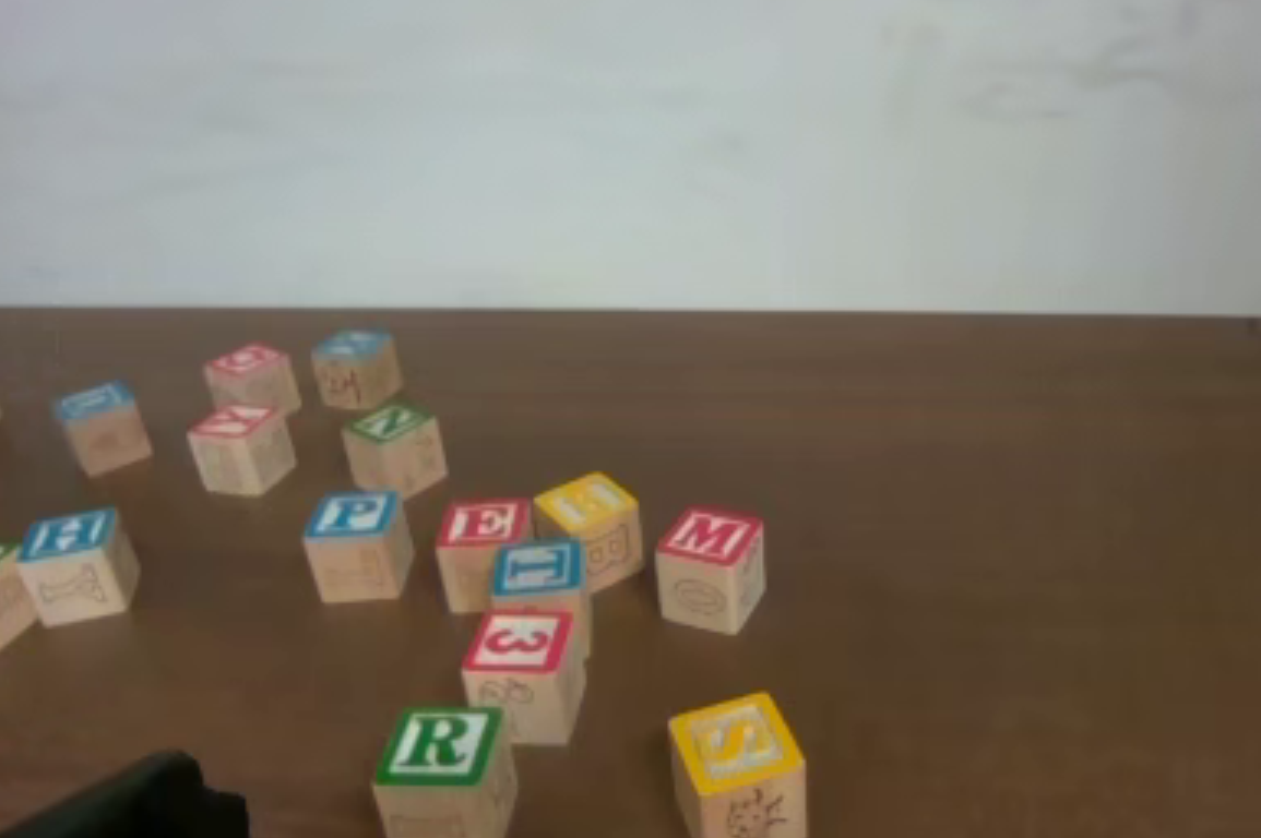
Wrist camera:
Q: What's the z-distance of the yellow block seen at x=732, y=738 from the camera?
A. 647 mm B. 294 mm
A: B. 294 mm
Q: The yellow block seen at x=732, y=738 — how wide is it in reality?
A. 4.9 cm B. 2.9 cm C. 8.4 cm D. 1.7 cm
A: B. 2.9 cm
